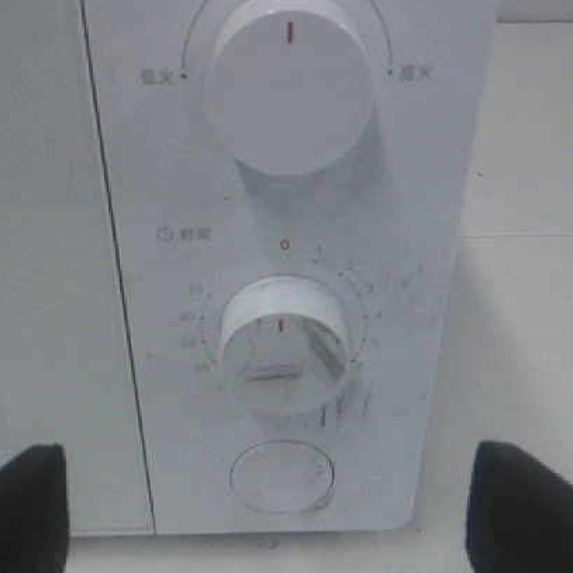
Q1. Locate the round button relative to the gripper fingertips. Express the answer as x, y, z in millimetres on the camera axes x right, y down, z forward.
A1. [4, 26, 122]

